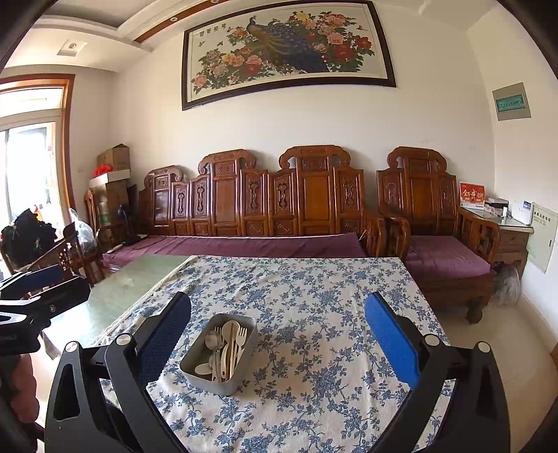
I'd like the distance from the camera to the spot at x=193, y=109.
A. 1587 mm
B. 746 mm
A
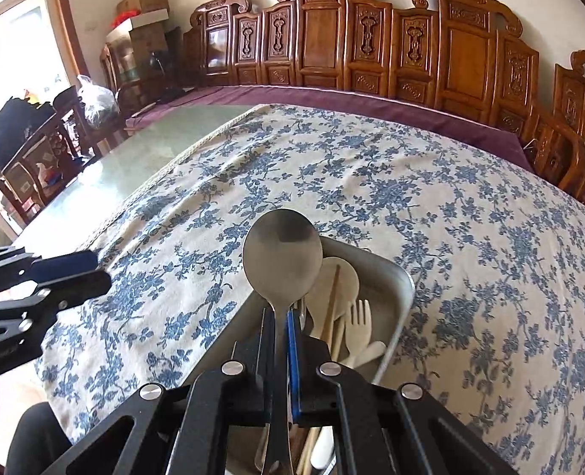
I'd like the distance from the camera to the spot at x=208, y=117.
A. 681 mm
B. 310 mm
A
